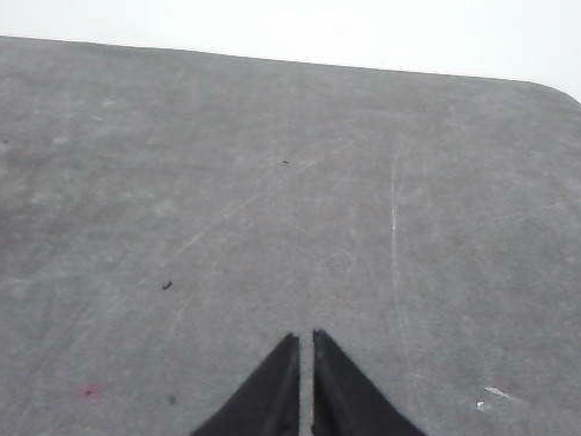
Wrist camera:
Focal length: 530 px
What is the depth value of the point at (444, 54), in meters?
About 0.697 m

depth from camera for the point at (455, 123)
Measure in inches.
About 22.4 in

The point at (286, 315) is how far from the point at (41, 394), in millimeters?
About 124 mm

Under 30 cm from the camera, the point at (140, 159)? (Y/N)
N

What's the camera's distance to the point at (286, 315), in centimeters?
About 29.7 cm

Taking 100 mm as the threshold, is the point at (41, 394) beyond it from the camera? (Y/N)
Y

